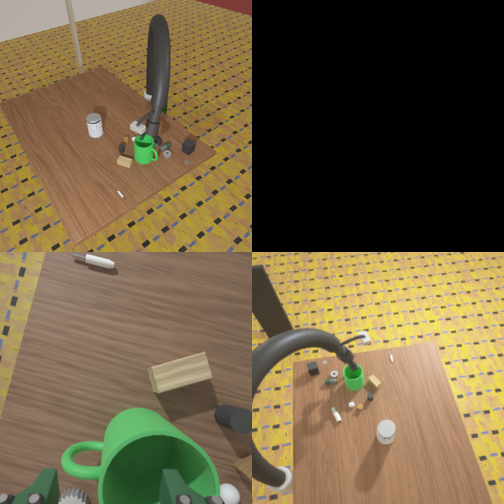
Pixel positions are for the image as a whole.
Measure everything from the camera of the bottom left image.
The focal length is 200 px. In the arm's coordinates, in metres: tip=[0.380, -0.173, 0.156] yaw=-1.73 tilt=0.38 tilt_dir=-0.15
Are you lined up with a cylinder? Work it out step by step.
Cylinder: at (235, 418)
Going straight down, the gripper lands at: (110, 429)
Offset right in the picture: about 0.133 m
Offset up in the picture: about 0.020 m
Picture right, in the arm's axes = (cos(yaw), sin(yaw)) = (cos(-1.73), sin(-1.73)) = (-0.159, -0.987)
Picture up, in the arm's axes = (-sin(yaw), cos(yaw)) = (0.987, -0.159)
Move = offset right * picture right + offset up * picture up = 0.133 * (-0.159, -0.987) + 0.020 * (0.987, -0.159) = (-0.001, -0.134) m
Goal = tip + move = (0.380, -0.173) + (-0.001, -0.134) = (0.379, -0.307) m
Length of the move = sqrt((-0.001)^2 + (-0.134)^2) = 0.134 m
Lined up (within 0.02 m)? 0.134 >= 0.02, so no
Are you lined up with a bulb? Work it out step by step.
Bulb: at (229, 494)
Going straight down, the gripper lands at: (110, 429)
Offset right in the picture: about 0.136 m
Offset up in the picture: about -0.068 m
Picture right, in the arm's axes = (cos(yaw), sin(yaw)) = (cos(-1.73), sin(-1.73)) = (-0.159, -0.987)
Picture up, in the arm's axes = (-sin(yaw), cos(yaw)) = (0.987, -0.159)
Move = offset right * picture right + offset up * picture up = 0.136 * (-0.159, -0.987) + (-0.068) * (0.987, -0.159) = (-0.089, -0.123) m
Goal = tip + move = (0.380, -0.173) + (-0.089, -0.123) = (0.291, -0.296) m
Length of the move = sqrt((-0.089)^2 + (-0.123)^2) = 0.152 m
Lined up (within 0.02 m)? 0.152 >= 0.02, so no
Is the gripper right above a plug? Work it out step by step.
Plug: at (95, 260)
Going straight down, the gripper lands at: (110, 429)
Offset right in the picture: about -0.018 m
Offset up in the picture: about 0.203 m
Picture right, in the arm's axes = (cos(yaw), sin(yaw)) = (cos(-1.73), sin(-1.73)) = (-0.159, -0.987)
Picture up, in the arm's axes = (-sin(yaw), cos(yaw)) = (0.987, -0.159)
Move = offset right * picture right + offset up * picture up = -0.018 * (-0.159, -0.987) + 0.203 * (0.987, -0.159) = (0.203, -0.015) m
Goal = tip + move = (0.380, -0.173) + (0.203, -0.015) = (0.583, -0.188) m
Length of the move = sqrt(0.203^2 + (-0.015)^2) = 0.204 m
Lined up (within 0.02 m)? 0.204 >= 0.02, so no
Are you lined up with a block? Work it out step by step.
Block: at (179, 373)
Going straight down, the gripper lands at: (110, 429)
Offset right in the picture: about 0.075 m
Offset up in the picture: about 0.069 m
Picture right, in the arm's axes = (cos(yaw), sin(yaw)) = (cos(-1.73), sin(-1.73)) = (-0.159, -0.987)
Picture up, in the arm's axes = (-sin(yaw), cos(yaw)) = (0.987, -0.159)
Move = offset right * picture right + offset up * picture up = 0.075 * (-0.159, -0.987) + 0.069 * (0.987, -0.159) = (0.056, -0.085) m
Goal = tip + move = (0.380, -0.173) + (0.056, -0.085) = (0.436, -0.258) m
Length of the move = sqrt(0.056^2 + (-0.085)^2) = 0.102 m
Lined up (within 0.02 m)? 0.102 >= 0.02, so no
